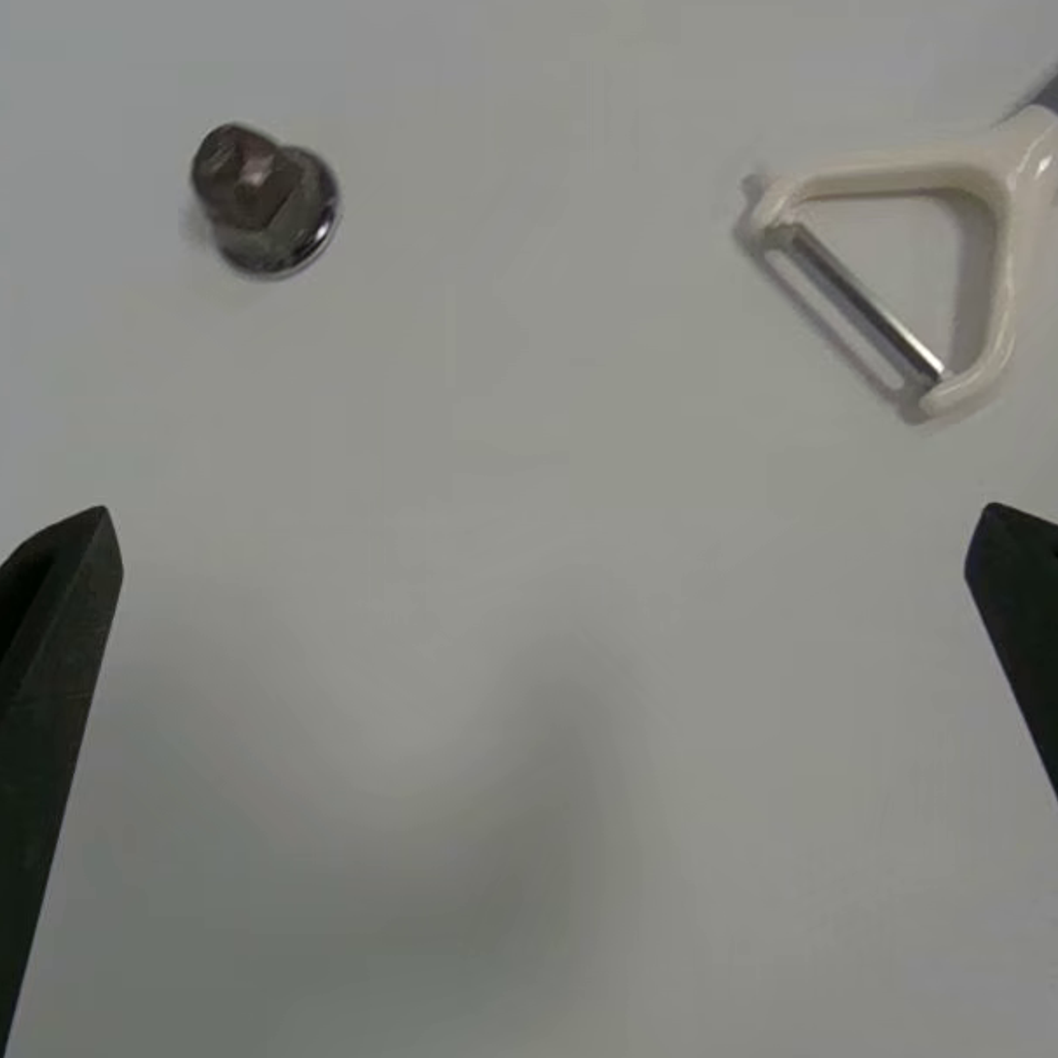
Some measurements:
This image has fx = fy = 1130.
If I poke the right side of the knob, as seen in the image, does it move closer to the peeler? No
If tape were laid horizontally from the left edge of the picture, which would it reach using less tape, the peeler or the knob? The knob
